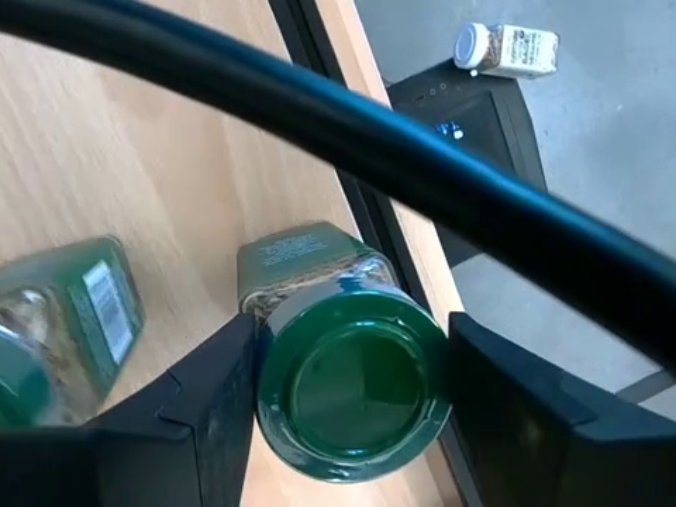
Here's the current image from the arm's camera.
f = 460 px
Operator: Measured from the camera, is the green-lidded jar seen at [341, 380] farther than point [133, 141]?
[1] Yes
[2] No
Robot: 2
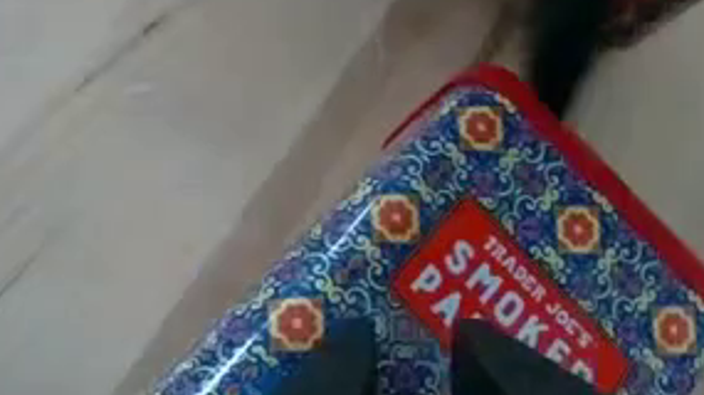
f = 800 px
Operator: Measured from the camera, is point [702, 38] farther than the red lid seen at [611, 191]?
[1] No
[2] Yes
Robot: 2
